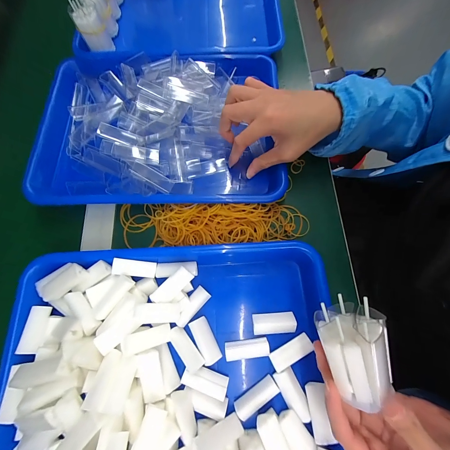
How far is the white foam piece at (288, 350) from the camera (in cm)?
23.4
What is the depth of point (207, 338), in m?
0.239
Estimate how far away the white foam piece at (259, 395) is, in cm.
22.8
